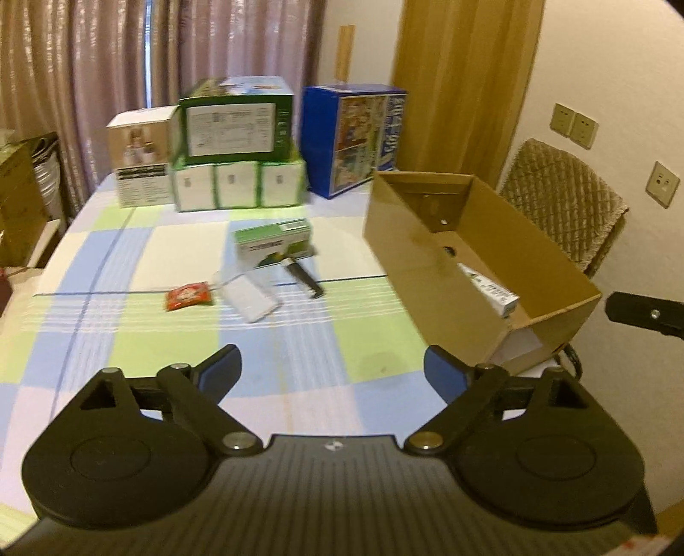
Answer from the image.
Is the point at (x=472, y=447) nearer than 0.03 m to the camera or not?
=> no
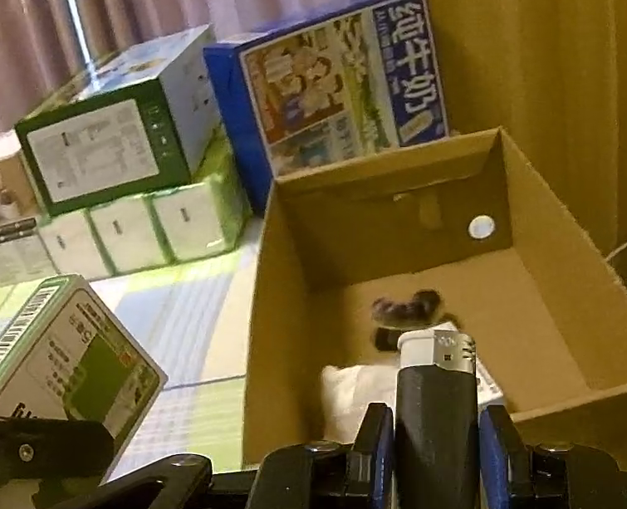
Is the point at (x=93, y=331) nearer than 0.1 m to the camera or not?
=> no
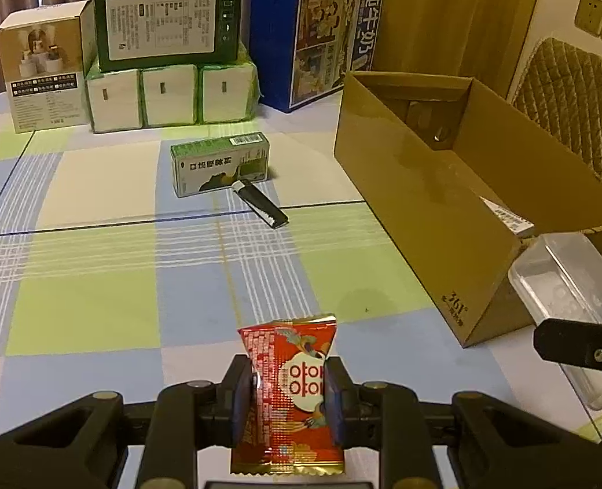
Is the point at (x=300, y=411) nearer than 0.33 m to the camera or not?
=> yes
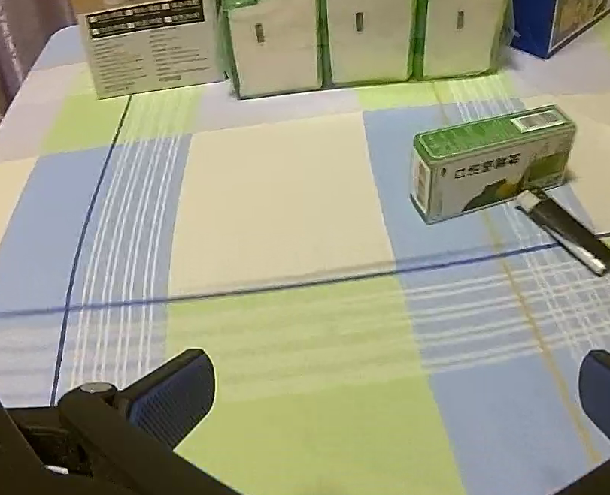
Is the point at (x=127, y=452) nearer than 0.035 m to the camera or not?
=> no
